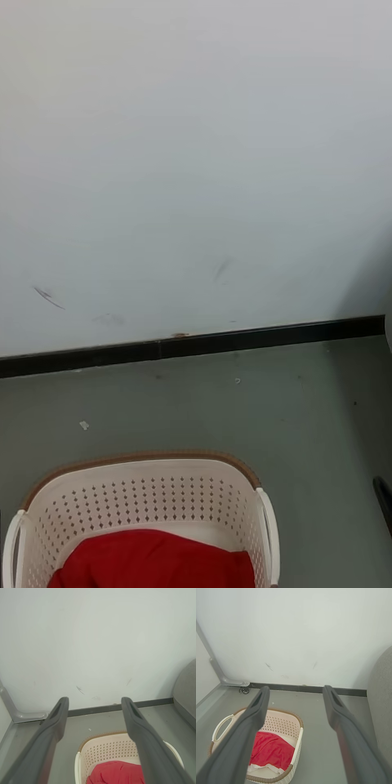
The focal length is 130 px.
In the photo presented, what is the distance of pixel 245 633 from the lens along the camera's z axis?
0.629 metres

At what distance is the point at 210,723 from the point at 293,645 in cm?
61.0

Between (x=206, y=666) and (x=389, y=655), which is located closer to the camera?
(x=389, y=655)

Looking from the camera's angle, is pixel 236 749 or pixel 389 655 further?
pixel 389 655

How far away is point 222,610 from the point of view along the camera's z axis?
1.912 ft

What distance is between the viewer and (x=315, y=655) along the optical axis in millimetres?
615

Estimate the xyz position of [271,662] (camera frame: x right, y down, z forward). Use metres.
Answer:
(-0.116, -0.128, 0.703)

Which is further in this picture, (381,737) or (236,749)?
(381,737)

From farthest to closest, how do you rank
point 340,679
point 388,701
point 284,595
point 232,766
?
point 340,679
point 284,595
point 388,701
point 232,766

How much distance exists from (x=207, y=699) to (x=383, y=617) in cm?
91.7

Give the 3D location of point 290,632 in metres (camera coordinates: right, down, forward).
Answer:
(-0.015, -0.231, 0.575)

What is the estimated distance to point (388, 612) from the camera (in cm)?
44.0

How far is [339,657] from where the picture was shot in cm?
59.4

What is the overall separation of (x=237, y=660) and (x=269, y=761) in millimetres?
548

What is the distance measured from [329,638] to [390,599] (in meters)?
0.220

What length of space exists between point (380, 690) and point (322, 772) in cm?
33.8

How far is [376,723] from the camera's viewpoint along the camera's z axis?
1.364 ft

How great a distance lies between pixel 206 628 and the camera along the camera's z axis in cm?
66.3

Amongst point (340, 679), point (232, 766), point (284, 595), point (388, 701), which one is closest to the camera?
point (232, 766)

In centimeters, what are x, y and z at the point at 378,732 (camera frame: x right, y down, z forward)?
(25.0, 13.7, 40.0)

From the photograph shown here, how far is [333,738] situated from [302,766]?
16.9cm

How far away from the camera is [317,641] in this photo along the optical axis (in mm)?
570

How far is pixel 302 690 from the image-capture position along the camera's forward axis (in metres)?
0.780
